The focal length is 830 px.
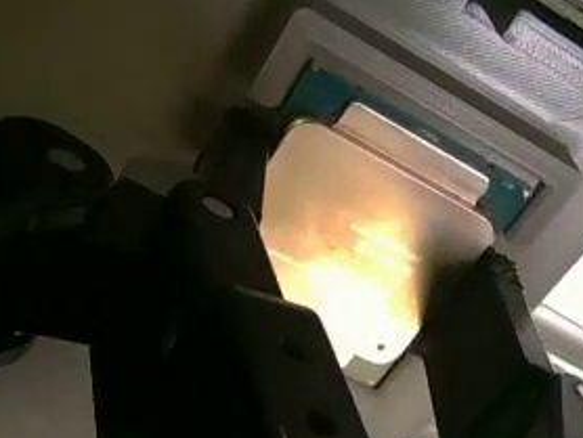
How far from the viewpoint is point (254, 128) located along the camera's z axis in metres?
0.141

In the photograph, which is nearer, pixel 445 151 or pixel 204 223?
pixel 204 223

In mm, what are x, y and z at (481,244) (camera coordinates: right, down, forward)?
(34, 5, 146)

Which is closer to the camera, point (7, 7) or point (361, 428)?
point (361, 428)

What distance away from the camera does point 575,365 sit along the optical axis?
186 mm

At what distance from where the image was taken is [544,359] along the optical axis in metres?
0.126

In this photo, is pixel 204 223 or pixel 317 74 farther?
pixel 317 74

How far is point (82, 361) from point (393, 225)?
77 millimetres

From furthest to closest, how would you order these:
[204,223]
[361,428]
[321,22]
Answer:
[321,22] > [204,223] > [361,428]

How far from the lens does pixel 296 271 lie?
0.146 metres

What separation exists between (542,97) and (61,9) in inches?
3.29

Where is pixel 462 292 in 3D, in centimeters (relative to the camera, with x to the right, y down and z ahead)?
(3.1, 1.3, 14.8)

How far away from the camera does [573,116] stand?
147 millimetres

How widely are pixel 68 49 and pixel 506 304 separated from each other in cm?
8.6

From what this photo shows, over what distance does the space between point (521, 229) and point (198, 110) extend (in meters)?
0.062

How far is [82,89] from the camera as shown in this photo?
0.148m

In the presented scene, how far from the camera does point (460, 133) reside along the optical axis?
0.140 m

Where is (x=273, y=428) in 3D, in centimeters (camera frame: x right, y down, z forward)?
(-0.2, 1.9, 7.5)

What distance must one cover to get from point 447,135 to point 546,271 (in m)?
0.041

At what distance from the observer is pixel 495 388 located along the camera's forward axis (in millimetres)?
127

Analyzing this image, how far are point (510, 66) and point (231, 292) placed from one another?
0.076 m

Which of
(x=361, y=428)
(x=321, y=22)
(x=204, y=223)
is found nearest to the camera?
(x=361, y=428)

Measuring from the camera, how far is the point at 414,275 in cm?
14.7
